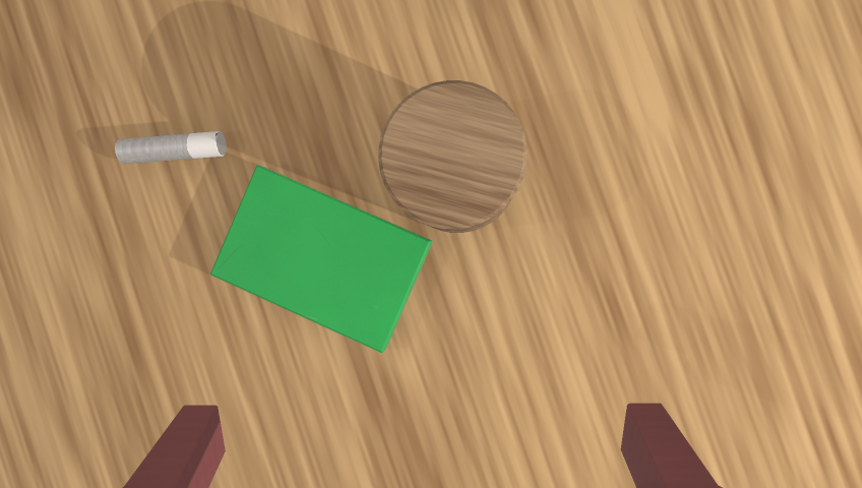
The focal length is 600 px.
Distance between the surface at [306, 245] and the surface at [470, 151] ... 8.4 centimetres
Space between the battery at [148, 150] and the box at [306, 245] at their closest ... 1.7 centimetres
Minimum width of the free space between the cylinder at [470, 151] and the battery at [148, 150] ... 7.4 centimetres
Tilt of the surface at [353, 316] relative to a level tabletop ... 0 deg
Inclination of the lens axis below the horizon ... 85 deg
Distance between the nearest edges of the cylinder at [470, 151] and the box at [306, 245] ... 0.5 centimetres
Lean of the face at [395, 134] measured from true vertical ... 90 deg
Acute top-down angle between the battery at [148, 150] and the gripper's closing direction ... 3 deg
